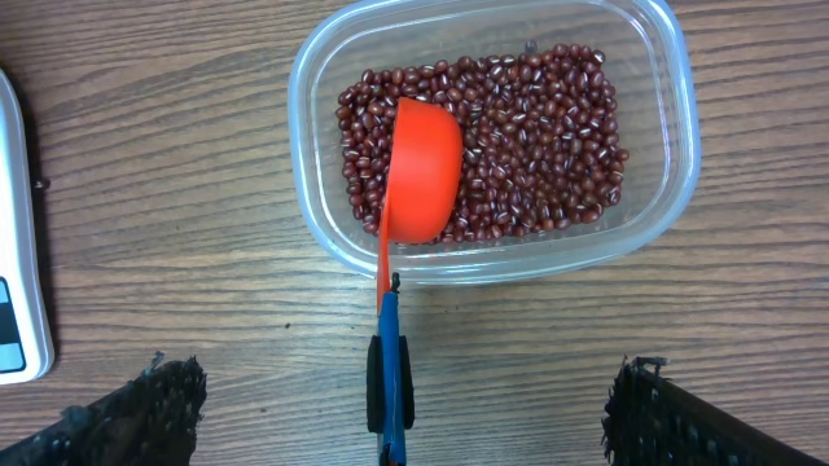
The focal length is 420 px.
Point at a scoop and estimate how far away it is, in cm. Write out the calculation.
Pixel: (428, 143)
Edge pixels: (385, 205), (449, 214)
Span in pixels = √((449 - 385)² + (214 - 205)²) = 65 px
Real span ≈ 2.7 cm
Depth = focal length · real span / span in pixels = 420 · 2.7 / 65 = 17.4 cm
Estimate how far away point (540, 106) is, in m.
0.211
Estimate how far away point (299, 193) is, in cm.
17.1
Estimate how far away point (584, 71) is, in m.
0.200
